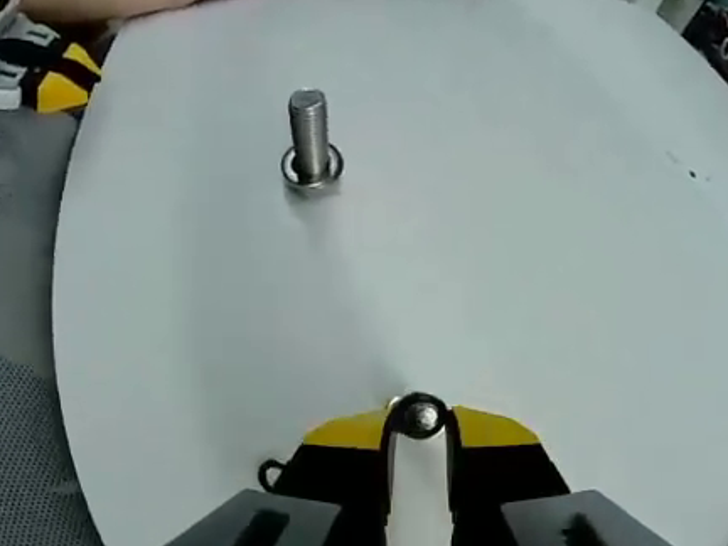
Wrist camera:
The spot at pixel <653, 85> — depth? Answer in a sentence.
The spot at pixel <653, 85> sits about 31.6 centimetres away.
Please report the distance between the lens and the spot at pixel <240, 344>. Tell me briefly.
17.8 centimetres, roughly.
What's the z-distance of the spot at pixel <209, 160> from the camera? Tell me briefly.
22.3 centimetres.
Estimate the distance between the camera and the spot at pixel <164, 133>. Answer in a sentence.
It's 23.3 centimetres away.
Along the viewing direction, how far away is the spot at pixel <159, 361>? Tell me briefly.
17.1 centimetres from the camera.
From the camera, how far is the spot at pixel <438, 39>? Tell me briefly.
Roughly 29.4 centimetres.
What's the distance from my viewpoint to the spot at pixel <658, 295>? Tell me briefly.
Looks like 19.7 centimetres.
Can you estimate how far the spot at pixel <438, 39> is from the spot at pixel <240, 344>? Tell me briefly.
approx 32.3 centimetres
